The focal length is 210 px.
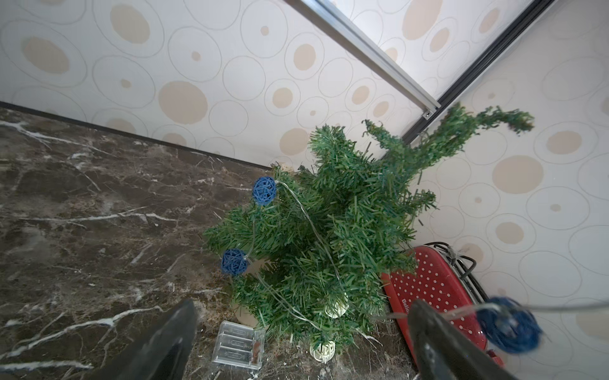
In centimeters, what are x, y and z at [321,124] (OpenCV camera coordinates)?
(6.5, -20.3, 70.6)

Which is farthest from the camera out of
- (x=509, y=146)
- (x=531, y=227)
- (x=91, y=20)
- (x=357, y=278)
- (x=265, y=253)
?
(x=509, y=146)

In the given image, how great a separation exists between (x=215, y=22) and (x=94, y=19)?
201 millimetres

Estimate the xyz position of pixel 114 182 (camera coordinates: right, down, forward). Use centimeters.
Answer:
(-35.9, -1.4, 40.7)

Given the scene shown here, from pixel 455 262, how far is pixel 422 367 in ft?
1.989

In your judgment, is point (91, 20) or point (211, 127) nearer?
point (91, 20)

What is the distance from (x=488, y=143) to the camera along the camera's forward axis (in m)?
0.666

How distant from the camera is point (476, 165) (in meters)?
0.684

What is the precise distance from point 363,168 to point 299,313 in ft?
0.523

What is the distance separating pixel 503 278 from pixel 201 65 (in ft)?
3.094

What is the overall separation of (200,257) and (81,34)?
1.422ft

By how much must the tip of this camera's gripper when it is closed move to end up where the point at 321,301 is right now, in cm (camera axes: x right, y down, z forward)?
(1.9, 5.3, 11.4)

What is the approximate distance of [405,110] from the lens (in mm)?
771

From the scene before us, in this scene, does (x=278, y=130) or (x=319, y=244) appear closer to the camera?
(x=319, y=244)

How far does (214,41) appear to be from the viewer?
1.485 feet

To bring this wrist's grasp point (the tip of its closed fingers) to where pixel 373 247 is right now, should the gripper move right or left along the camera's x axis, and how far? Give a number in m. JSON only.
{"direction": "right", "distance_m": 0.074}

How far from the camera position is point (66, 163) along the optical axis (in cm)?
38.0

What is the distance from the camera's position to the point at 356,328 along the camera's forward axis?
25.4 centimetres

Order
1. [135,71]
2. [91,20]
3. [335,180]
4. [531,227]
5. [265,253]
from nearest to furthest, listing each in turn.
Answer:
[335,180] < [265,253] < [91,20] < [135,71] < [531,227]

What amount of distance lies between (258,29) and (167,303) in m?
0.523

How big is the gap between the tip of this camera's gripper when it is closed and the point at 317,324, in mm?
158

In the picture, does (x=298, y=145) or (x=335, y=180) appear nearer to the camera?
(x=335, y=180)

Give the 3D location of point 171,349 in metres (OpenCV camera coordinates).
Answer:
(-0.048, 0.055, 0.077)

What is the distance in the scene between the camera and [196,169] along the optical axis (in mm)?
538

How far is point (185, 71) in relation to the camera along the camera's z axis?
474mm

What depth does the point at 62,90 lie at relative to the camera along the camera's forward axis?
1.393 ft

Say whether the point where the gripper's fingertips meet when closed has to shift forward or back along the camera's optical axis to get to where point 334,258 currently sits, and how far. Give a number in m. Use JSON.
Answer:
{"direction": "forward", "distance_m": 0.137}
